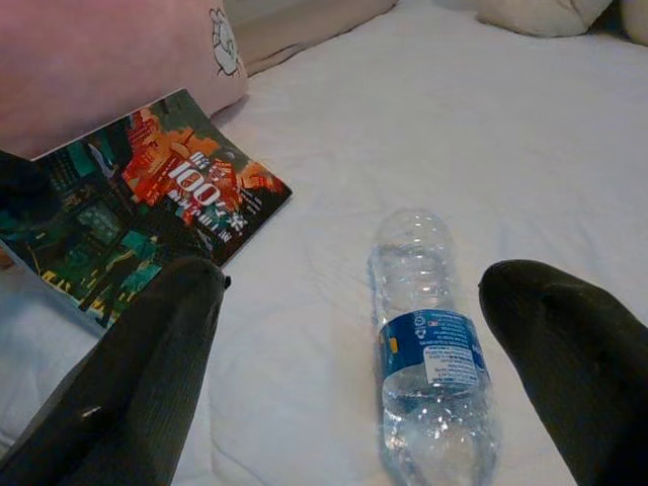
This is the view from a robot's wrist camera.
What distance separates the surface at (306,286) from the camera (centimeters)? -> Around 31.2 cm.
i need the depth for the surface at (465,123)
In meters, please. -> Around 0.550 m.
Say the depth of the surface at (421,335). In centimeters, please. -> Around 22.9 cm.
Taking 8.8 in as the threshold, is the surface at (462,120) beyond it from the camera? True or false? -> True.
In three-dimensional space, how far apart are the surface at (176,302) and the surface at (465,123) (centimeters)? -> Around 54.9 cm.
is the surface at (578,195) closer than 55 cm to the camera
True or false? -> True.
